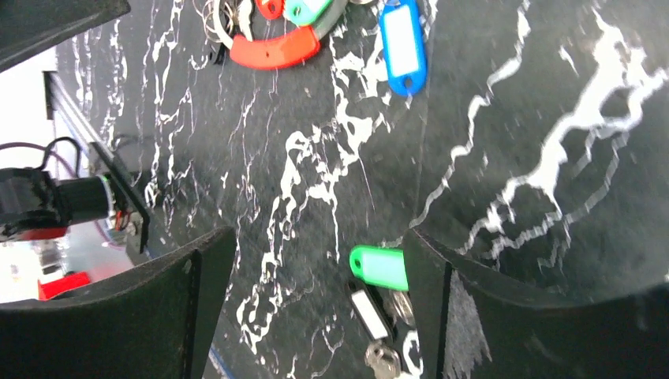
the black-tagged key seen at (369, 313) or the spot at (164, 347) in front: spot at (164, 347)
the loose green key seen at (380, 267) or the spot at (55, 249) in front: loose green key seen at (380, 267)
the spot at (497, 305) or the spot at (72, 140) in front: spot at (497, 305)
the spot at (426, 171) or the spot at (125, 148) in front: spot at (426, 171)
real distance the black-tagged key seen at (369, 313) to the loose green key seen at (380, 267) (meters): 0.034
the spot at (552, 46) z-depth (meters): 0.134
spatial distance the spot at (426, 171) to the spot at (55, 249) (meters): 1.049
